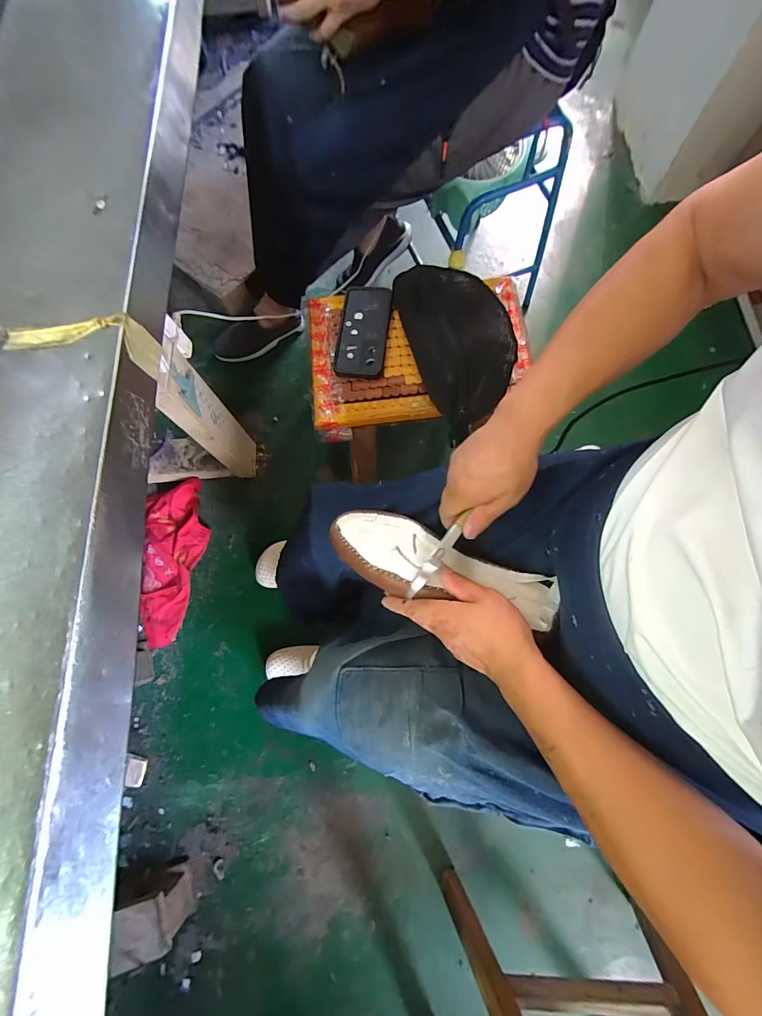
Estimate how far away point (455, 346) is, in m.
0.57
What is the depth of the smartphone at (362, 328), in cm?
63.3
